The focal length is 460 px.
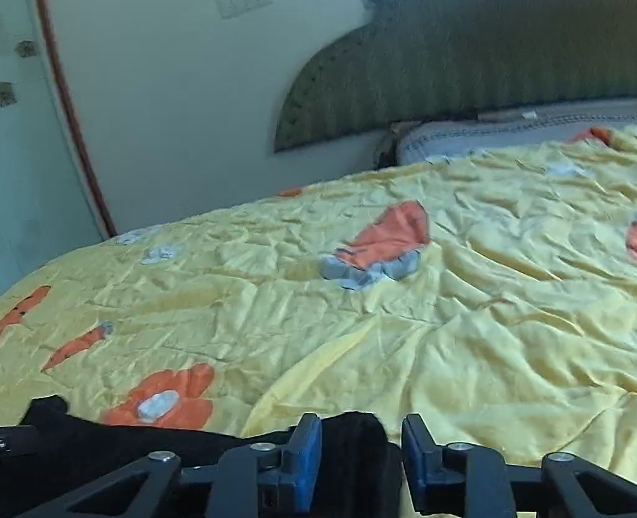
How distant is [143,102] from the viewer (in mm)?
1518

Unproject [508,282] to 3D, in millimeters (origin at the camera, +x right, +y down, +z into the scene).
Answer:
(140, 15, 320)

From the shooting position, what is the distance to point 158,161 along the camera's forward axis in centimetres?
159.4

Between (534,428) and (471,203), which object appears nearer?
(534,428)

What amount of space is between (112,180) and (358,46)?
40.38 inches

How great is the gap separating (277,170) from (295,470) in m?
1.493

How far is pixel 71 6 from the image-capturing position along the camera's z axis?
1.399 m

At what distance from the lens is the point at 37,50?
4.614ft

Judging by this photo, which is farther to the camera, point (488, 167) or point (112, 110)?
point (112, 110)

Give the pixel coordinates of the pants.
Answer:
(355,484)

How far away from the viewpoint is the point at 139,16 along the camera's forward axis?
139.6cm

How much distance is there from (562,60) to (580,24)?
14.4cm

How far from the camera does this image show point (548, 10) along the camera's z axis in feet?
3.744

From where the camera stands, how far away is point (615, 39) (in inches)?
44.35

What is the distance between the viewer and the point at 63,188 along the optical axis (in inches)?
59.18

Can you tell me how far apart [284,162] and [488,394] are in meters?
1.372

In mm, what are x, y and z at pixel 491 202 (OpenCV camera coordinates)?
(190, -66, 485)

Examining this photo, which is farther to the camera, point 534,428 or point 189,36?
point 189,36
